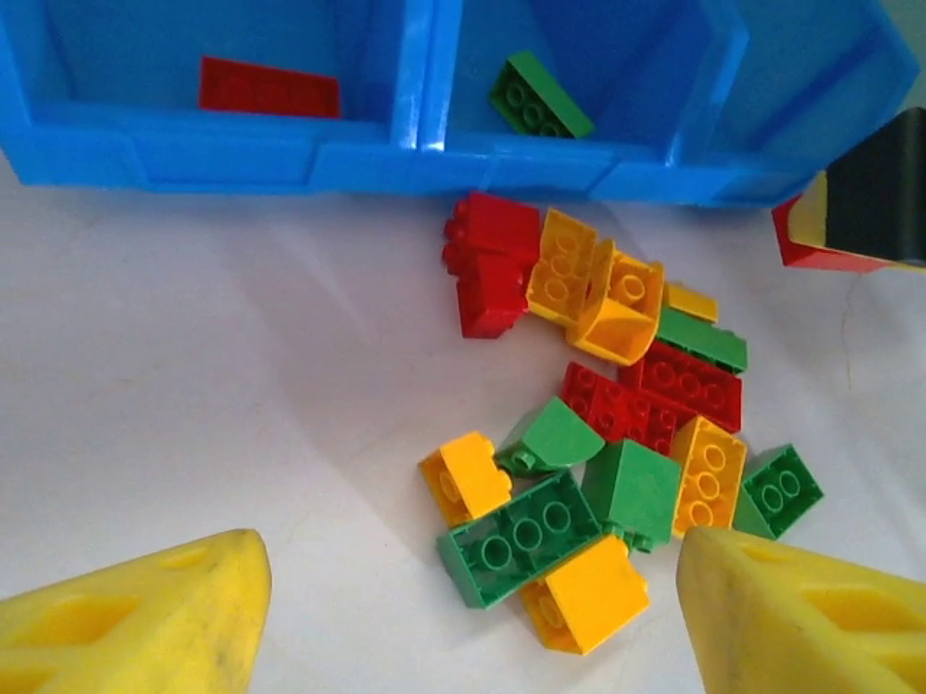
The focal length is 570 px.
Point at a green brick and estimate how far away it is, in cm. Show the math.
Position in the image: (494, 555)
Edge pixels: (453, 578), (586, 504)
Apparent size = √((586 - 453)² + (578 - 504)²) = 152 px
Actual size ≈ 6.5 cm
Depth = focal length × actual size / apparent size = 570 × 6.5 / 152 = 24.4 cm
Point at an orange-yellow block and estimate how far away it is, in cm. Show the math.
Position in the image: (593, 593)
Edge pixels: (538, 631), (634, 571)
Apparent size = √((634 - 538)² + (631 - 571)²) = 113 px
Actual size ≈ 4.8 cm
Depth = focal length × actual size / apparent size = 570 × 4.8 / 113 = 24.2 cm
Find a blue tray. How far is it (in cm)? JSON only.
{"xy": [721, 101], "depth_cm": 29.2}
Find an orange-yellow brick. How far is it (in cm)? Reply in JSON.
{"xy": [712, 454], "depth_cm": 28.6}
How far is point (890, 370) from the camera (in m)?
0.395
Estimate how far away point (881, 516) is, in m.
0.338
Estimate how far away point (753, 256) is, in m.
0.390
